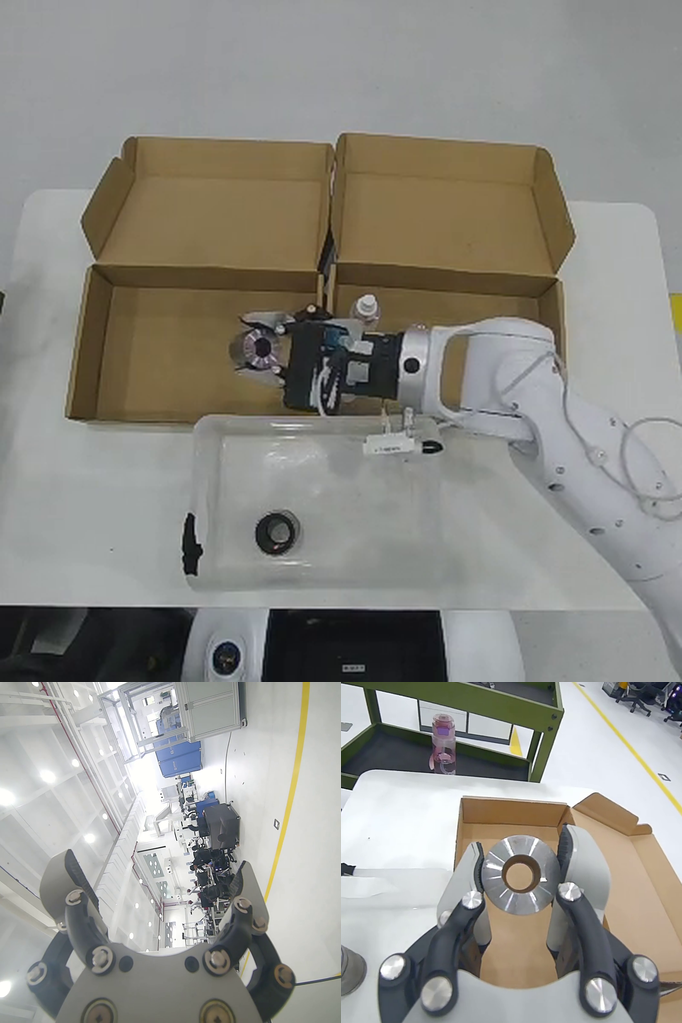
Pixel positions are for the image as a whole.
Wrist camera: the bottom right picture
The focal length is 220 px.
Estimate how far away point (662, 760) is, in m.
2.459
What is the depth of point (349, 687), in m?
1.966
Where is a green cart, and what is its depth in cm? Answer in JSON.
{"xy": [426, 688], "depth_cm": 45.5}
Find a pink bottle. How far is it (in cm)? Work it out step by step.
Location: (443, 744)
Opposite edges: (432, 744), (455, 744)
Size in the image = 455 - 432 = 23 px
Actual size ≈ 7.3 cm
Distance = focal length · actual size / size in the image = 220 · 7.3 / 23 = 69.8 cm
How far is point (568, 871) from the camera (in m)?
0.101
